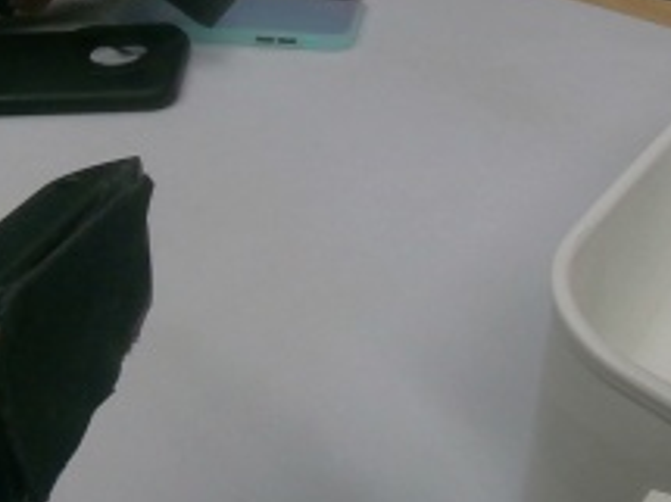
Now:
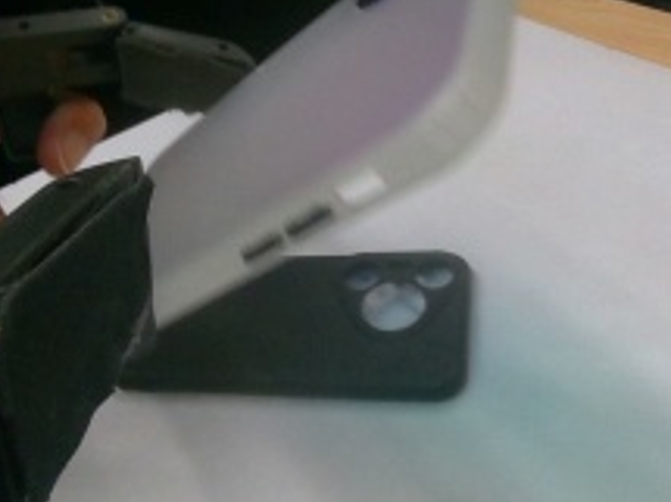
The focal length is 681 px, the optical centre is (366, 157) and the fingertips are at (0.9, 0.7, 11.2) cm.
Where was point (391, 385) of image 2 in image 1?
[109, 93]
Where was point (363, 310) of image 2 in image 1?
[91, 56]
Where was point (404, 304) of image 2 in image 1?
[125, 52]
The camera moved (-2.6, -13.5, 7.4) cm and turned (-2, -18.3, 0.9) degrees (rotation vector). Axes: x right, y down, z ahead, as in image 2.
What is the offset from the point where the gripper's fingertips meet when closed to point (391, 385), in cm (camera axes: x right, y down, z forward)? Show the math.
In image 1: (109, 93)
Lens distortion: small
Corrected for the turn = (109, 93) rotated by (2, 18.3, -0.9) degrees = (336, 76)
Disparity in y = 76 - 385 = -309 px
Pixels from centre = 76 - 157 = -81 px
Depth = (focal length * move down - pixels from centre * move ahead) / disparity = (681 * (-13.5) - (-81) * 7.4) / (-309) = (-9193.5 - (-599.4)) / (-309) = -8594.1 / (-309) = 27.8 cm
Right of the camera = (x - centre x) * depth / focal length = (391 - 366) * 27.8 / 681 = 1.0 cm
Down from the camera = (y - centre y) * depth / focal length = (385 - 157) * 27.8 / 681 = 9.3 cm
Offset = (right, down, depth) - fingertips = (1.0, 9.3, 27.8) - (0.9, 0.7, 11.2) = (0.1, 8.6, 16.6) cm
Would the fingertips close on that exact spot? no
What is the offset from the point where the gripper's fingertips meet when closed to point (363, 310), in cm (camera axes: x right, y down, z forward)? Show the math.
In image 1: (91, 56)
Lens distortion: small
Corrected for the turn = (91, 56) rotated by (2, 18.3, -0.9) degrees = (320, 42)
Disparity in y = 42 - 310 = -268 px
Pixels from centre = 42 - 157 = -115 px
Depth = (focal length * move down - pixels from centre * move ahead) / disparity = (681 * (-13.5) - (-115) * 7.4) / (-268) = (-9193.5 - (-851)) / (-268) = -8342.5 / (-268) = 31.1 cm
Right of the camera = (x - centre x) * depth / focal length = (363 - 366) * 31.1 / 681 = -0.1 cm
Down from the camera = (y - centre y) * depth / focal length = (310 - 157) * 31.1 / 681 = 7.0 cm
Offset = (right, down, depth) - fingertips = (-0.1, 7.0, 31.1) - (0.9, 0.7, 11.2) = (-1.0, 6.3, 19.9) cm
Would the fingertips close on that exact spot? no
